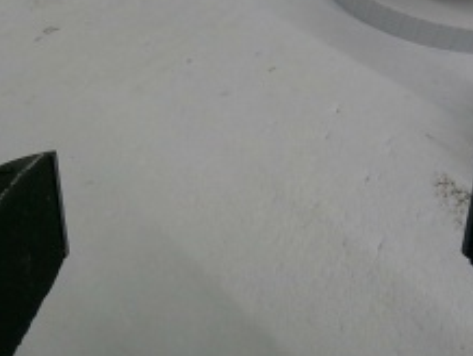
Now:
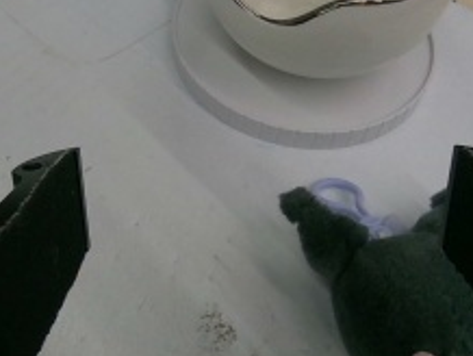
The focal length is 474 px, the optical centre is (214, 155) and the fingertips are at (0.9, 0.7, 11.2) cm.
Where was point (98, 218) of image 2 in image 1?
[297, 106]
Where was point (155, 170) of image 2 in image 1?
[339, 69]
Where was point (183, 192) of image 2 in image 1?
[374, 86]
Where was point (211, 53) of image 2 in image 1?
out of view
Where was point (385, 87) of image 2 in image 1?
out of view
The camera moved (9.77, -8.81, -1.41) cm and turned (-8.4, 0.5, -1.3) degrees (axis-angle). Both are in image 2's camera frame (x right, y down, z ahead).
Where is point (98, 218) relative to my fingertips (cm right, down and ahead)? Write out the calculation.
Same point in image 1: (297, 106)
Lens distortion: small
Corrected for the turn = (297, 106) rotated by (8.4, -0.5, 1.3) degrees = (297, 36)
Shift in x = 297 - 98 = 199 px
Pixels from centre = 297 - 214 = 83 px
Depth = (focal length * move right - pixels from centre * move ahead) / shift = (474 * 9.77 - 83 * (-1.41)) / 199 = (4630.98 - (-117.03)) / 199 = 4748.01 / 199 = 23.9 cm
Right of the camera = (x - centre x) * depth / focal length = (98 - 214) * 23.9 / 474 = -5.8 cm
Down from the camera = (y - centre y) * depth / focal length = (218 - 155) * 23.9 / 474 = 3.2 cm
Offset = (right, down, depth) - fingertips = (-5.8, 3.2, 23.9) - (0.9, 0.7, 11.2) = (-6.7, 2.5, 12.7) cm
Between the fingers? no
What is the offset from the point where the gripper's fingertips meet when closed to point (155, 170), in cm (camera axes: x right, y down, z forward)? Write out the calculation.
Same point in image 1: (339, 69)
Lens distortion: small
Corrected for the turn = (339, 69) rotated by (8.4, -0.5, 1.3) degrees = (342, -2)
Shift in x = 342 - 155 = 187 px
Pixels from centre = 342 - 214 = 128 px
Depth = (focal length * move right - pixels from centre * move ahead) / shift = (474 * 9.77 - 128 * (-1.41)) / 187 = (4630.98 - (-180.48)) / 187 = 4811.46 / 187 = 25.7 cm
Right of the camera = (x - centre x) * depth / focal length = (155 - 214) * 25.7 / 474 = -3.2 cm
Down from the camera = (y - centre y) * depth / focal length = (170 - 155) * 25.7 / 474 = 0.8 cm
Offset = (right, down, depth) - fingertips = (-3.2, 0.8, 25.7) - (0.9, 0.7, 11.2) = (-4.1, 0.1, 14.5) cm
Between the fingers? no
